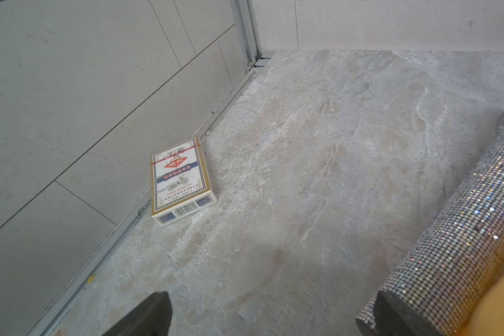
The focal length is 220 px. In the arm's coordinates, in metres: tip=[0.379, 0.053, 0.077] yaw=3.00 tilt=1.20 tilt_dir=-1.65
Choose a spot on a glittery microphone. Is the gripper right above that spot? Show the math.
Glittery microphone: pixel (439, 280)
Spot straight below the gripper: (291, 328)
Gap right in the image ≈ 0.084 m
Gap up in the image ≈ 0.012 m
Image right, in the arm's axes = (cos(yaw), sin(yaw)) = (cos(3.00), sin(3.00)) = (-0.990, 0.141)
Image up, in the arm's axes = (-sin(yaw), cos(yaw)) = (-0.141, -0.990)
Move = gap right × image right + gap up × image up = 0.084 × (-0.990, 0.141) + 0.012 × (-0.141, -0.990) = (-0.085, 0.000) m
Goal = tip + move = (0.379, 0.053) + (-0.085, 0.000) = (0.294, 0.053) m
Length of the move = √((-0.085)² + 0.000²) = 0.085 m
Lined up (within 0.02 m)? 0.085 ≥ 0.02, so no
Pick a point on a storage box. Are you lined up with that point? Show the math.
Storage box: pixel (182, 187)
Spot straight below the gripper: (291, 328)
Gap right in the image ≈ -0.100 m
Gap up in the image ≈ 0.108 m
Image right, in the arm's axes = (cos(yaw), sin(yaw)) = (cos(3.00), sin(3.00)) = (-0.990, 0.141)
Image up, in the arm's axes = (-sin(yaw), cos(yaw)) = (-0.141, -0.990)
Move = gap right × image right + gap up × image up = -0.100 × (-0.990, 0.141) + 0.108 × (-0.141, -0.990) = (0.084, -0.121) m
Goal = tip + move = (0.379, 0.053) + (0.084, -0.121) = (0.463, -0.068) m
Length of the move = √(0.084² + (-0.121)²) = 0.147 m
Lined up (within 0.02 m)? 0.147 ≥ 0.02, so no
